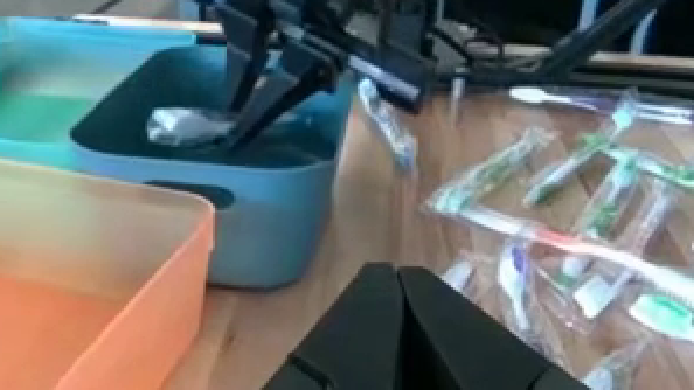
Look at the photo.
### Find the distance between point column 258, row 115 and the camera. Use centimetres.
43.8 centimetres

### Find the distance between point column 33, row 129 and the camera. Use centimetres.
59.5 centimetres

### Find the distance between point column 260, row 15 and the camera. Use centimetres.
42.3 centimetres

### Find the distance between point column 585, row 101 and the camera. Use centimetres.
71.3 centimetres

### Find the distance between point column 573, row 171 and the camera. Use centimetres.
57.5 centimetres

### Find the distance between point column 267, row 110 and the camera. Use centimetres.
43.7 centimetres

